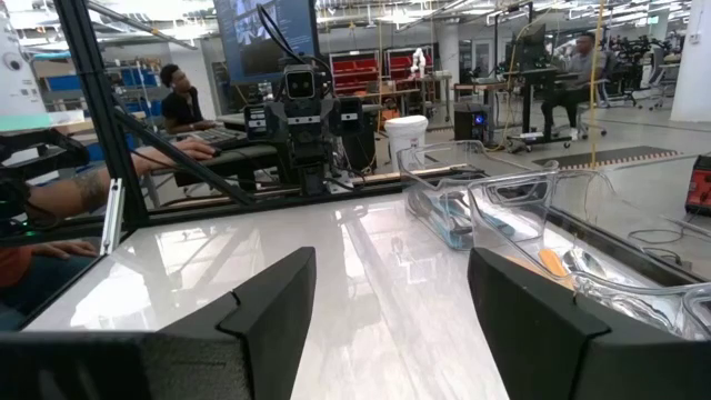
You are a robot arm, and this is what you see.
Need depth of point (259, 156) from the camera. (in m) 1.083 metres
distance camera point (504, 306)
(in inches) 3.3 inches
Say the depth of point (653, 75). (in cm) 499.7 centimetres
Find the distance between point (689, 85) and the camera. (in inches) 178.1 inches
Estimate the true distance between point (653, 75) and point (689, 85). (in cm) 56.3 centimetres
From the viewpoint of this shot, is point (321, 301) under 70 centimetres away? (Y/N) Y
